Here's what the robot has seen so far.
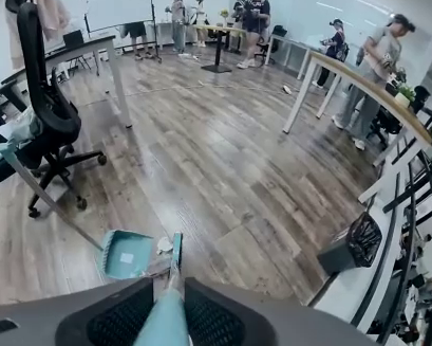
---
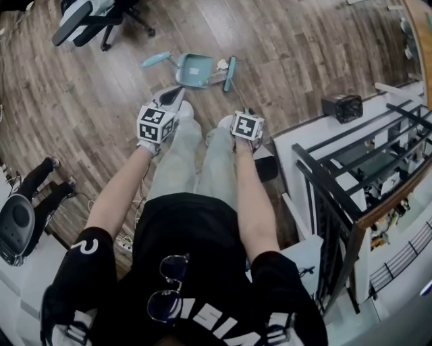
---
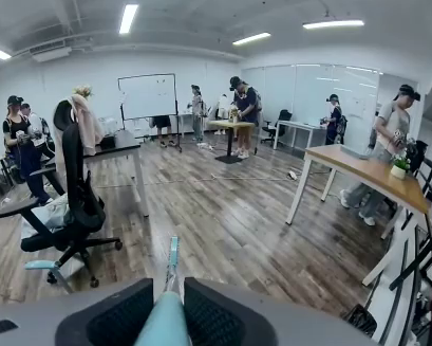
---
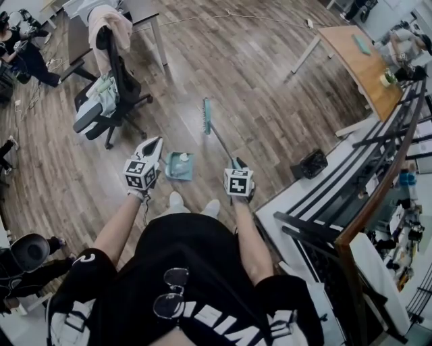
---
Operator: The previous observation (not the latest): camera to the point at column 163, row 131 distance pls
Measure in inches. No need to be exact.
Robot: 164 inches
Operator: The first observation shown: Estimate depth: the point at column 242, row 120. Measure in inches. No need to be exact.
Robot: 63 inches
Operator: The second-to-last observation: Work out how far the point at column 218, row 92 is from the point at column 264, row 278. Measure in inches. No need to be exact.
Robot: 233 inches
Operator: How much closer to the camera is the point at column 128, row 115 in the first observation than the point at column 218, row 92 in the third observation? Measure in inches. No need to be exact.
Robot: 175 inches
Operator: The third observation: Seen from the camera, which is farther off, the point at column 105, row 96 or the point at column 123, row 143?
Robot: The point at column 105, row 96
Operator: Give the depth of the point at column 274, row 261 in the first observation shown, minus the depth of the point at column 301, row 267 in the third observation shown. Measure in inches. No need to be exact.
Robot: -14 inches
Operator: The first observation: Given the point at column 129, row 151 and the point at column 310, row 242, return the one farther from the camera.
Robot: The point at column 129, row 151
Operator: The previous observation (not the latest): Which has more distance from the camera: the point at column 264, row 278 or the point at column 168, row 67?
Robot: The point at column 168, row 67
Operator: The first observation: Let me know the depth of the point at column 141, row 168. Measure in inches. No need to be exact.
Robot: 40 inches
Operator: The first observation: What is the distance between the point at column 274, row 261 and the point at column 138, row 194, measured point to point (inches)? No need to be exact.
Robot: 34 inches
